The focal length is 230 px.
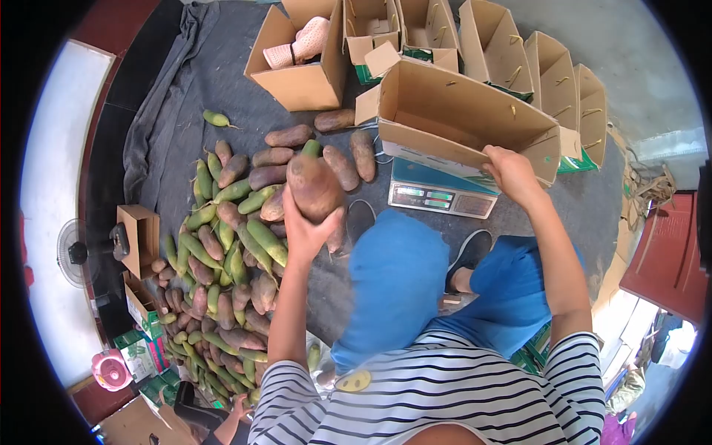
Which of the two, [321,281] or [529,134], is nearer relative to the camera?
[529,134]

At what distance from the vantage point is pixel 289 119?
73.1 centimetres

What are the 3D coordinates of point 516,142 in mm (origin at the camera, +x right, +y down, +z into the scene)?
(386, -198, 485)

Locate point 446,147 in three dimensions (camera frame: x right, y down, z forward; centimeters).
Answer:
(13.0, -11.9, 35.8)

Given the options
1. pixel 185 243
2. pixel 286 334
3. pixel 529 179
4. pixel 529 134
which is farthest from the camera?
pixel 185 243

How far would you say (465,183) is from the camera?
59.9 cm

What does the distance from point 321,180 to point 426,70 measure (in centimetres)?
29.9

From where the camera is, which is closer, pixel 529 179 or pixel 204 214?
pixel 529 179

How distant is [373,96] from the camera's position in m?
0.361

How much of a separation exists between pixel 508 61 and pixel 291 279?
2.906ft

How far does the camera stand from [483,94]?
369mm

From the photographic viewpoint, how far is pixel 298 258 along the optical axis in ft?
1.139

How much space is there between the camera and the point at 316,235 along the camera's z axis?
346 mm

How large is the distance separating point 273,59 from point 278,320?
0.609 m

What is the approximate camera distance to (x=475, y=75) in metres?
0.457

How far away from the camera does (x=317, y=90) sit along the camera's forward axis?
1.915 feet

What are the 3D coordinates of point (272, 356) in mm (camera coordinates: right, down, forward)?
(-168, 242, 318)

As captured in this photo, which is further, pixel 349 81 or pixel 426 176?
pixel 349 81

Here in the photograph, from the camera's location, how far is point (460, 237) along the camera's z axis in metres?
0.716

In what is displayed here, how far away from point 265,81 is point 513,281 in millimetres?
774

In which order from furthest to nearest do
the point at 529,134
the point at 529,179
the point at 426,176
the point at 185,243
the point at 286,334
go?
the point at 185,243
the point at 426,176
the point at 529,134
the point at 286,334
the point at 529,179

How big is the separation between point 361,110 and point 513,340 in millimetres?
542

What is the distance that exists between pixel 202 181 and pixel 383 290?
871 mm
